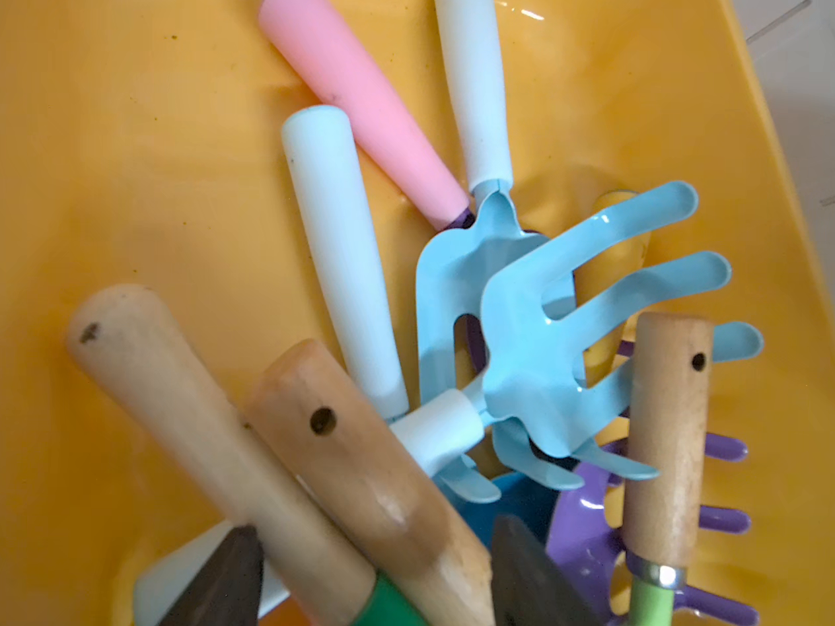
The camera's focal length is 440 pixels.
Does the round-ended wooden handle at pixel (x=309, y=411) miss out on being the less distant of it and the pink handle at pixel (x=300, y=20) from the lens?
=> No
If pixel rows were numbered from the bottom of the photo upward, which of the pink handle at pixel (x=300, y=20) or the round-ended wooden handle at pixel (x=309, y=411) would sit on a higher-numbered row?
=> The pink handle
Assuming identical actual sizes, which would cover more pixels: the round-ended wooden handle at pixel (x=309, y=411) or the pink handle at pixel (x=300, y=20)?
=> The round-ended wooden handle
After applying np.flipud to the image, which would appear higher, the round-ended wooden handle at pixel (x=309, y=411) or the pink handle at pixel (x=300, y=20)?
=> The round-ended wooden handle
